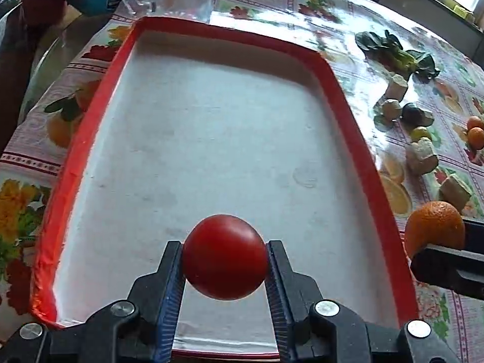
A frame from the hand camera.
If the camera were centred on the red tomato at (226, 263) and should pan to centre the orange at (435, 222), which pan direction would be an error, right or left?
=> left
If the arm swaps the places of the orange at (435, 222) and the red tomato at (226, 263), which way does the red tomato at (226, 263) travel in the image, left or right?
=> right
